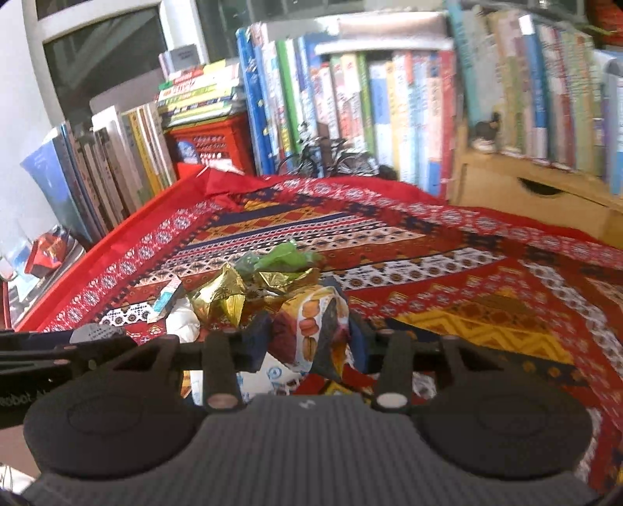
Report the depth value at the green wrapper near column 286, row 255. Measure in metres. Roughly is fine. Looks like 0.31 metres.
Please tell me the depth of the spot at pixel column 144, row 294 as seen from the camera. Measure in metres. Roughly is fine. 0.35 metres, roughly.
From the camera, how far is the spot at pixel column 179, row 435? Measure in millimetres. Close to 43 millimetres.
